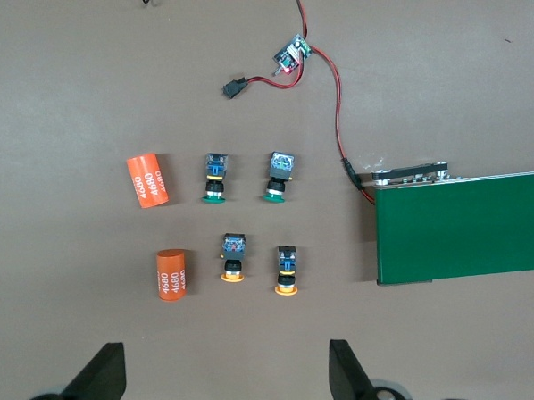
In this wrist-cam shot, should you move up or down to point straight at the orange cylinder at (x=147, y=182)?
up
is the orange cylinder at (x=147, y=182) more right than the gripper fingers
No
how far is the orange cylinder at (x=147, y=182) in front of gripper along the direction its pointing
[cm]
38.5
